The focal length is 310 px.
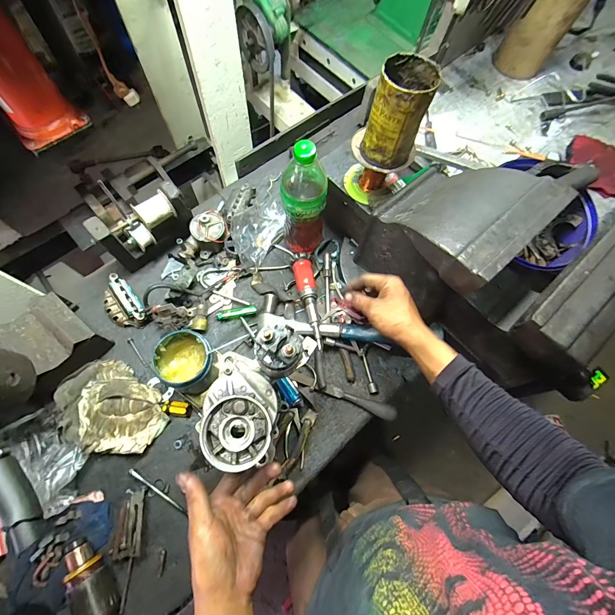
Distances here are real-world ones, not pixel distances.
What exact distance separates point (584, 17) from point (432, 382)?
1379 mm

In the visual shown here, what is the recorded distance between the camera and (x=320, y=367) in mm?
563

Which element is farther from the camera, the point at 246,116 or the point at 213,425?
the point at 246,116

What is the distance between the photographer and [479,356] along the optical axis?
551 millimetres

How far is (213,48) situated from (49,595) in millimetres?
954

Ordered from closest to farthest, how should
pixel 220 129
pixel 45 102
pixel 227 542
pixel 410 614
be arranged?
pixel 410 614 < pixel 227 542 < pixel 45 102 < pixel 220 129

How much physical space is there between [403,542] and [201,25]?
84.2 cm

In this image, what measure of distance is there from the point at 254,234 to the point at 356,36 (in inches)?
35.35

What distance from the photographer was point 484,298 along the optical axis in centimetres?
48.8

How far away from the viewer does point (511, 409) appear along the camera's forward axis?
1.223 feet

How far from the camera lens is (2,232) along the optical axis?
84.7 cm

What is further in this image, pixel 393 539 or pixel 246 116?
pixel 246 116

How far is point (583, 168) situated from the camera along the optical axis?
583mm

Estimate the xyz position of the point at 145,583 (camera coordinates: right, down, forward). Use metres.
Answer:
(-0.252, 0.429, 0.473)

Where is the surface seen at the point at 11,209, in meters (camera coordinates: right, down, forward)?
(-1.603, -0.529, 1.626)

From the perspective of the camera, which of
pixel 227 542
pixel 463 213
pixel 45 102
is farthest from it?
pixel 45 102

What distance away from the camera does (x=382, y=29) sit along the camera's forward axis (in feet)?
3.383

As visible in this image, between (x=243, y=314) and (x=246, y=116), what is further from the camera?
(x=246, y=116)

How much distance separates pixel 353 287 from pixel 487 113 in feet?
2.314

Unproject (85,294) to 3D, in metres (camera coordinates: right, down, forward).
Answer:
(-0.442, -0.026, 0.600)

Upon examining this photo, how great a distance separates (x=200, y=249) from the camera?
63.7 centimetres

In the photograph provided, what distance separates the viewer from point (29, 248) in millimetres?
932

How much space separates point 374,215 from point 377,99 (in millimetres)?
153
